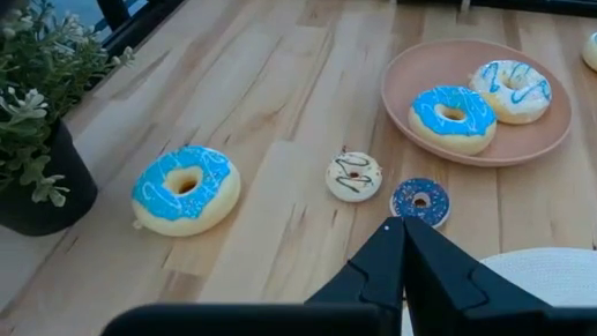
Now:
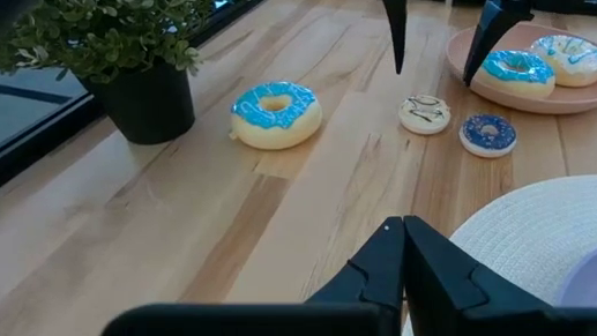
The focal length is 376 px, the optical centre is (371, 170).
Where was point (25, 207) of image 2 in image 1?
out of view
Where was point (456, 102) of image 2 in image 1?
[392, 151]
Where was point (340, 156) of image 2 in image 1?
[260, 239]
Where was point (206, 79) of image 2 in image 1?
[112, 129]
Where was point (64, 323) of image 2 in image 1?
out of view
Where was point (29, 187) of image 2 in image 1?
out of view
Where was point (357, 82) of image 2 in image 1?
[284, 126]
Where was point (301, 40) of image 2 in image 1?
[225, 64]
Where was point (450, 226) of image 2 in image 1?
hidden
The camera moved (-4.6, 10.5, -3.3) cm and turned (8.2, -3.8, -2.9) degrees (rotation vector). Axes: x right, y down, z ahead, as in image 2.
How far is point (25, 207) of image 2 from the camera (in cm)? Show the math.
Same point in image 1: out of view, so can't triangulate
Depth ≈ 27.9 cm
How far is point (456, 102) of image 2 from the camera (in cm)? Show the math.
Same point in image 1: (392, 151)
Lens distortion: small
With the camera's turn undone = (392, 151) rotated by (-8.2, 3.8, 2.9) degrees = (417, 207)
Shift in y = 207 − 102 = 105 px
Pixels from centre = 207 − 170 = 37 px
Depth = (focal length × move down − pixels from centre × move ahead) / shift = (376 × 10.5 − 37 × (-3.3)) / 105 = (3948 − (-122.1)) / 105 = 4070.1 / 105 = 38.8 cm
